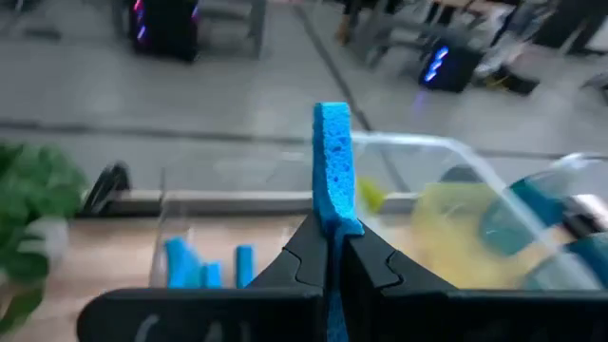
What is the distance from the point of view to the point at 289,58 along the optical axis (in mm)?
3058

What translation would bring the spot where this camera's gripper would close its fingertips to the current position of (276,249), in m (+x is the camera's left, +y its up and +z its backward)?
(0.047, -0.076, -0.277)

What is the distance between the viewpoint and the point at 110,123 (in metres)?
1.758

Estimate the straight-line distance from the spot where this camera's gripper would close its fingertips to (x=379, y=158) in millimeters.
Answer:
267

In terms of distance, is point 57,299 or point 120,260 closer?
point 57,299

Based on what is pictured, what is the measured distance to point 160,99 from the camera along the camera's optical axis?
2040mm

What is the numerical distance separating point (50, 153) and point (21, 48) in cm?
260.5

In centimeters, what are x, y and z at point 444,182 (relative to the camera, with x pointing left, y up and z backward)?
(-17.7, -1.2, -39.3)

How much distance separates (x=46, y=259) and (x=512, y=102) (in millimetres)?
4483

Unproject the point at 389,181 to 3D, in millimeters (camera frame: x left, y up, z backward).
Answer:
(-106, -11, -392)

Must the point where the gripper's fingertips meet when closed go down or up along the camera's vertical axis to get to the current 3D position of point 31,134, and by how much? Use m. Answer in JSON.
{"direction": "up", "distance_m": 0.219}

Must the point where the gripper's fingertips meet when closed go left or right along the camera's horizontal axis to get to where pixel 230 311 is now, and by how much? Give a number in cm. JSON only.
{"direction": "left", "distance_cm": 1.9}

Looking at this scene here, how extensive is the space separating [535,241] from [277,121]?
1.995 m

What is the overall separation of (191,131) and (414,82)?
2.563 m

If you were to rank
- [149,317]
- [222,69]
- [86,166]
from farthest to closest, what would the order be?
[222,69]
[86,166]
[149,317]

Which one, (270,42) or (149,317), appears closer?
(149,317)

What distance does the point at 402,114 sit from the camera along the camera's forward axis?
2744mm

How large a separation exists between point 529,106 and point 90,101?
4.468m

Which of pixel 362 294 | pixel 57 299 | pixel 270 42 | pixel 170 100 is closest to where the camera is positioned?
pixel 362 294

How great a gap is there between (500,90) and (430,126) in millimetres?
1938

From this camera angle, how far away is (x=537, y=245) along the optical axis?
28.5 cm

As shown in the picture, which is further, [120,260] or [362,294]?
[120,260]

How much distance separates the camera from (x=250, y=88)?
242.6 cm

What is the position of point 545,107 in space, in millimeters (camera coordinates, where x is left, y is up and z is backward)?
(-3017, 828, -3830)

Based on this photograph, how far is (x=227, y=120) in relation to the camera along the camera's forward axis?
2.051 meters

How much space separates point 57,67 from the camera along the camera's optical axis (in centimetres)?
201.4

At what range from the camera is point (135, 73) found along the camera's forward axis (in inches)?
86.49
